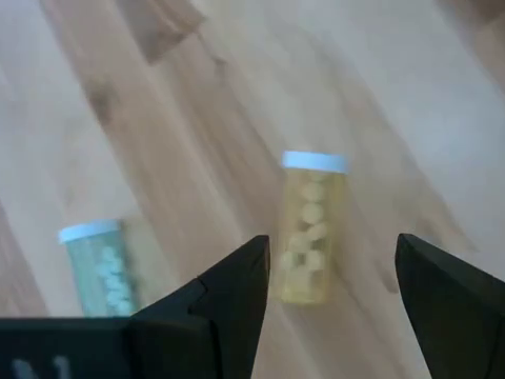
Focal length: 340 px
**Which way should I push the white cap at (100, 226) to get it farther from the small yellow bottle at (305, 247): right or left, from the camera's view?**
Left.

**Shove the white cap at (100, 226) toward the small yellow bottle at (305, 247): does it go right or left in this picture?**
Right.

